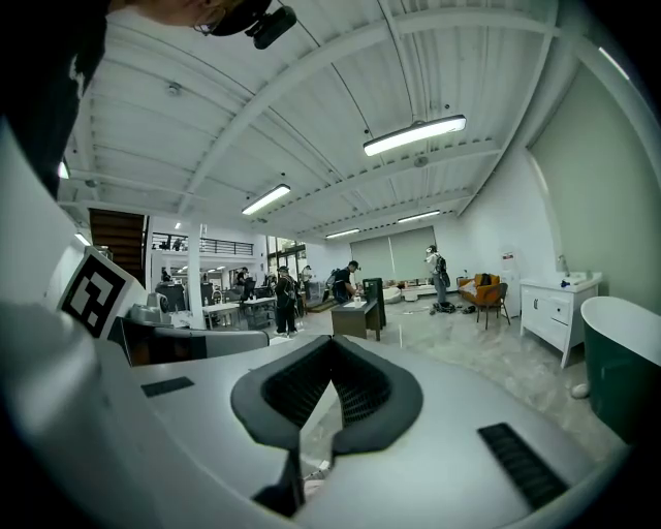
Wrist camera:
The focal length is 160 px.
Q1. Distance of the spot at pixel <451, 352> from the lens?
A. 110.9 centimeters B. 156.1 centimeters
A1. B

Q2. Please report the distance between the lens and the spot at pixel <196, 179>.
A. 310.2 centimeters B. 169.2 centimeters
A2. B

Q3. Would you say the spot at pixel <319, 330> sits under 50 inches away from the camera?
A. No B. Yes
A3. A

